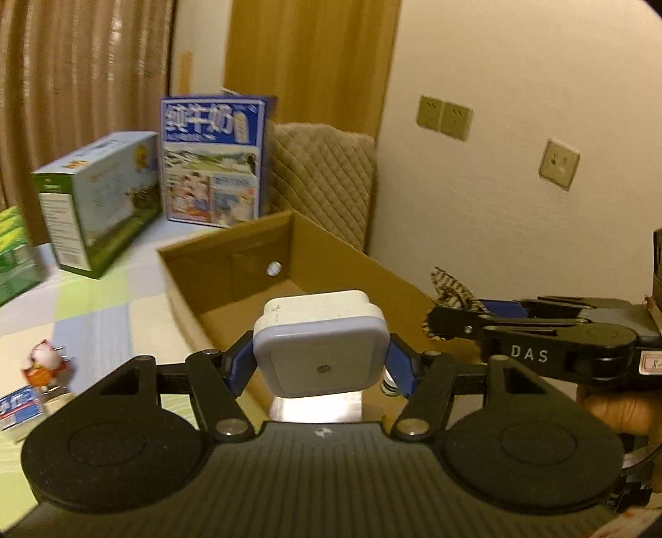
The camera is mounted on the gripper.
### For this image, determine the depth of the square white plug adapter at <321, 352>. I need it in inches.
The camera is 5.1 in from the square white plug adapter at <321, 352>.

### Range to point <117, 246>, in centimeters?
Estimated at 50.3 cm.

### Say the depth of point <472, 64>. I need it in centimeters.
It's 59.5 cm away.

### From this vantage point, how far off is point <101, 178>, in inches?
I'd say 16.5 in.

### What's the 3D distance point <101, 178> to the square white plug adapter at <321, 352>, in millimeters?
My estimate is 512 mm.

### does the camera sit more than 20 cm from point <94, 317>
Yes.

